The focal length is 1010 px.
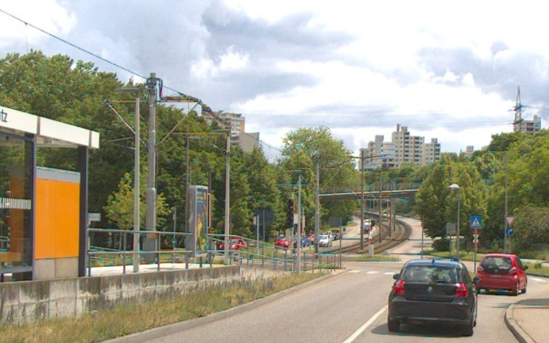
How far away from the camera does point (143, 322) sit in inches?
694

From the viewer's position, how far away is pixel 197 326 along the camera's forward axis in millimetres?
19647

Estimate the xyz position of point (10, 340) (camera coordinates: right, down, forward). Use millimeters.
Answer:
(-3523, 2171, 13847)

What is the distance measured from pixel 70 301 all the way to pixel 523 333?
8.55m

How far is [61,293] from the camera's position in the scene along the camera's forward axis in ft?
61.2

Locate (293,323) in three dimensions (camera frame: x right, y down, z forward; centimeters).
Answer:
(40, 306, 2138)

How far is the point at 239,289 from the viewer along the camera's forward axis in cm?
2956

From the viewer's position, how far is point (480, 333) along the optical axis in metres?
20.3

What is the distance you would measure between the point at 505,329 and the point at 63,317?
29.9ft

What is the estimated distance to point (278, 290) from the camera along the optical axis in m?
31.1

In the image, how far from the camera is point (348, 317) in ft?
77.3

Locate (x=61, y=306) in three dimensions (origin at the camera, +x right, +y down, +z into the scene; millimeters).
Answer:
(-3809, 2324, 18512)

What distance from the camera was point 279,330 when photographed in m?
19.7

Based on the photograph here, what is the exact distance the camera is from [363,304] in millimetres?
28377
